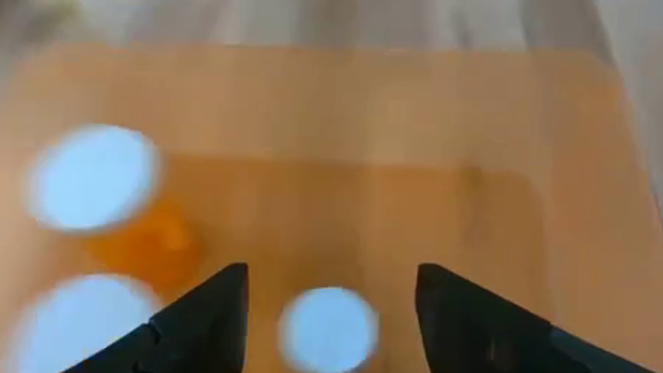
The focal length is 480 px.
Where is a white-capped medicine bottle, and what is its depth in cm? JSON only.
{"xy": [329, 332], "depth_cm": 13.9}
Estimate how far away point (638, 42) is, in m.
0.279
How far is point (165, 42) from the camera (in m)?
0.326
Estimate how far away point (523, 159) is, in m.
0.242
